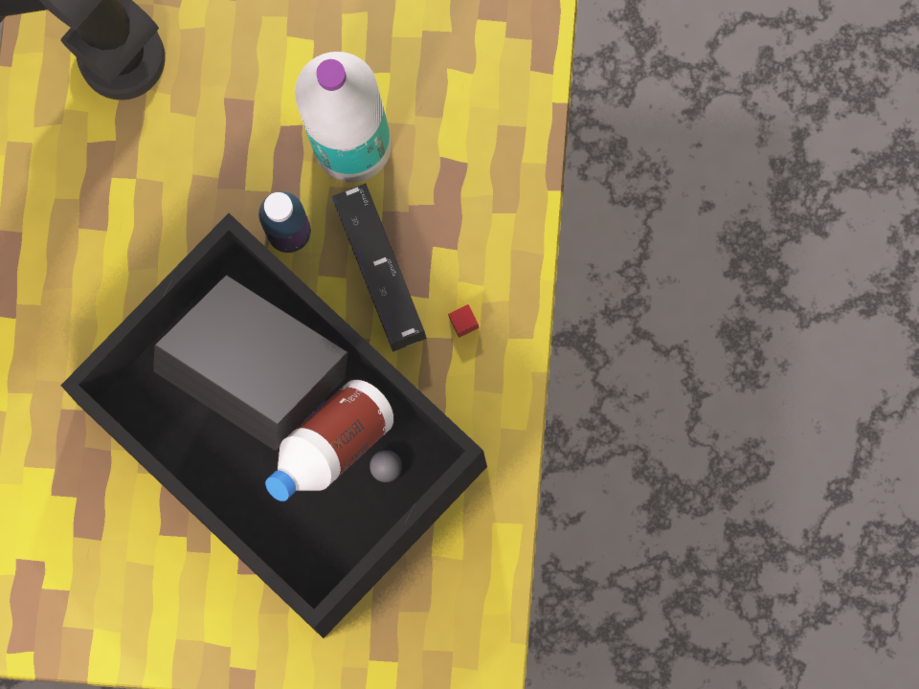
Question: Determine the distance from the surface at (666, 401) to the bottle located at (344, 116). In m, please. Digits only.
Answer: 1.09

Question: Of the ball located at (386, 466) and the surface at (788, 285), which lies nearer to the camera?
Answer: ball located at (386, 466)

Question: The bottle located at (344, 116) — depth, in m? Digits only.
Answer: 3.76

Question: Camera-to-box located at (250, 362) range, in m? Digits only.
Answer: 3.81

Question: What distance separates the surface at (376, 160) from the camera, in m? Digits only.
Answer: 3.96

Question: How far does the box located at (250, 362) sit from the ball located at (386, 466), in m? Digits only.
Answer: 0.21

Question: Please tell me the depth of the surface at (803, 214) as seen from the camera. In m, please. Digits only.
Answer: 4.77

Question: Estimate the distance from the camera to the surface at (401, 276). In m, please. Digits only.
Answer: 3.94

